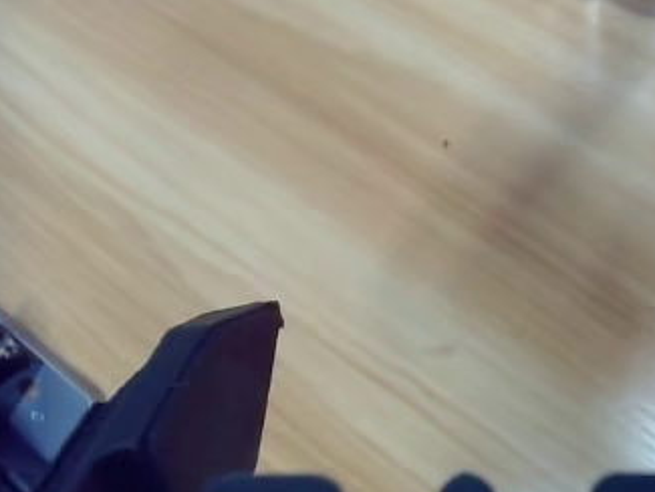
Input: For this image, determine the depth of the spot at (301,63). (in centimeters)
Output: ~30.5 cm.
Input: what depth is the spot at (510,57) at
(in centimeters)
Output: ~26.3 cm.
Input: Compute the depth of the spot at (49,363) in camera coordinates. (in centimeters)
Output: ~33.2 cm.
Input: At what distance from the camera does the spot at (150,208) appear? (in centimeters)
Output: ~33.0 cm.
